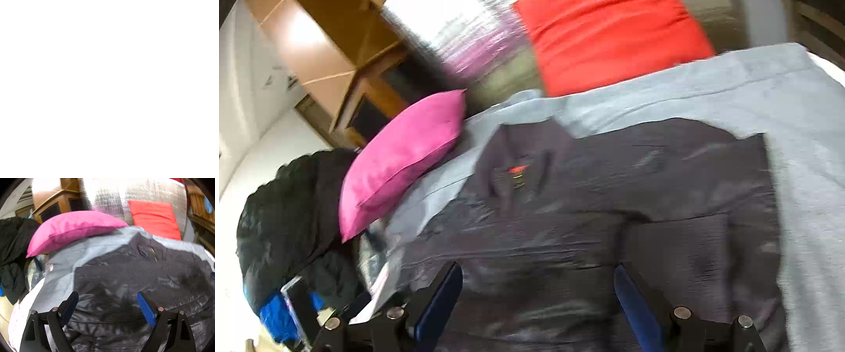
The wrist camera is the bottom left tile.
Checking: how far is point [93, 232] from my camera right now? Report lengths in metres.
Point [93, 232] sits about 0.30 metres away.
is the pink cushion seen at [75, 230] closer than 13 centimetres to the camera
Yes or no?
no
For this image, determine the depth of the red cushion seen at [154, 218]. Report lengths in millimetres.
About 438 millimetres from the camera.
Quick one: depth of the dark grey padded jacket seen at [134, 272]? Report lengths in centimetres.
About 21 centimetres.
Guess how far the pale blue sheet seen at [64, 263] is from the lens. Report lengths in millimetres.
It's roughly 340 millimetres from the lens.
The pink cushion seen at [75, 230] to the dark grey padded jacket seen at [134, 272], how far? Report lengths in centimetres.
Estimated: 24 centimetres.
